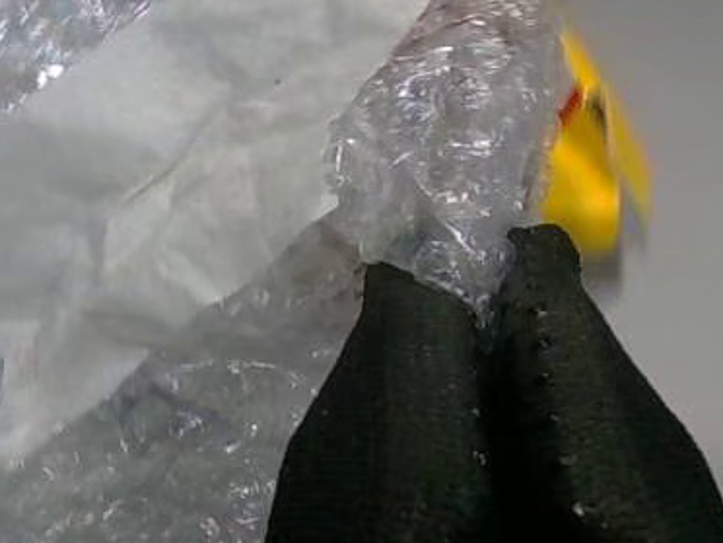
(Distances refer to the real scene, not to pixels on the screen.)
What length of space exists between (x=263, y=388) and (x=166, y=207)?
0.03 metres

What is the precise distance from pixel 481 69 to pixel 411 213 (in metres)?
0.03

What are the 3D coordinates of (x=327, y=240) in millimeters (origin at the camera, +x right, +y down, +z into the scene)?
(-4, -4, 102)

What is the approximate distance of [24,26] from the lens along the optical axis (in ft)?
0.43

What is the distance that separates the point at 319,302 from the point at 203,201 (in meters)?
0.02

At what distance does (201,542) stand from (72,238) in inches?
1.95

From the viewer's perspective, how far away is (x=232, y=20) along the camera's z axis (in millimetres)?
115

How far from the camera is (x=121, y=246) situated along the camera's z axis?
11.5cm

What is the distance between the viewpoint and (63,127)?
12.0 cm

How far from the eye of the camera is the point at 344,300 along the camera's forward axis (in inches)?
4.07

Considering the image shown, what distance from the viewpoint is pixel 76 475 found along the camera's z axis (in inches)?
4.38

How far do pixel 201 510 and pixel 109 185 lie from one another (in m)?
0.05

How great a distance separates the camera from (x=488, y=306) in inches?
3.35

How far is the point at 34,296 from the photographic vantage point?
127mm

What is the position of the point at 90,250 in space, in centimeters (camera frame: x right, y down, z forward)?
(-4.0, -0.4, 12.0)

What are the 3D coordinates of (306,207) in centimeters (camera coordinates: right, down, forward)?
(-0.7, -0.9, 10.4)

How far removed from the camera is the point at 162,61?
0.12 m

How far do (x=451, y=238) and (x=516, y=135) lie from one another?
0.069 ft
